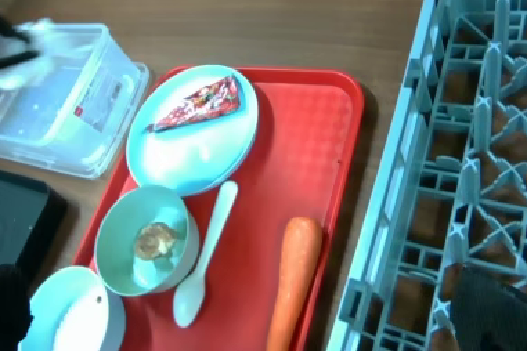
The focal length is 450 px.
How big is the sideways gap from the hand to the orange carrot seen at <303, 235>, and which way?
Right 2.2 in
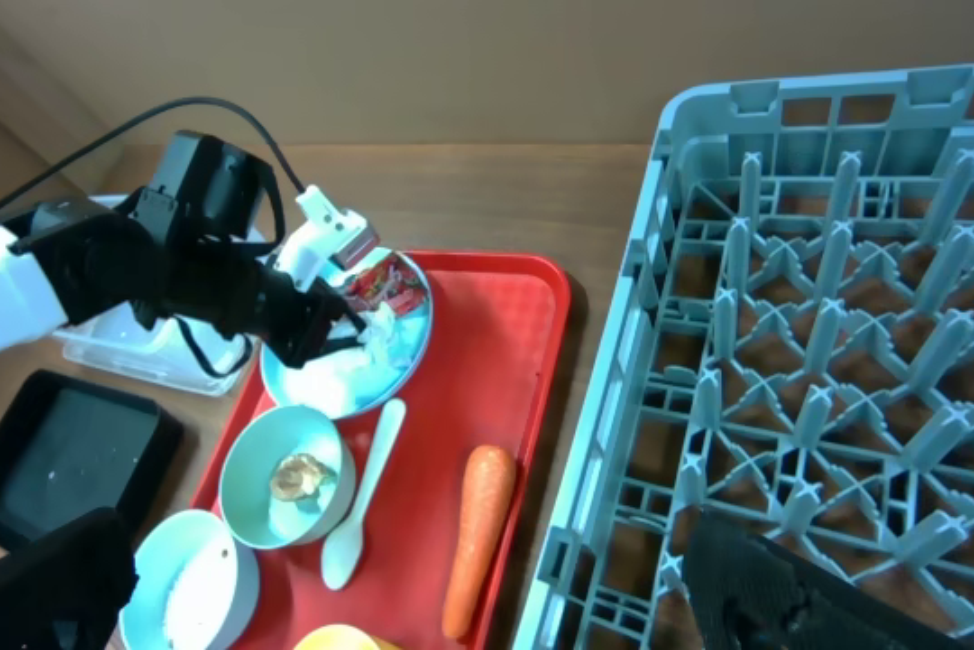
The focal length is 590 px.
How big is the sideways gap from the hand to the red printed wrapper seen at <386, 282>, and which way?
Left 0.8 in
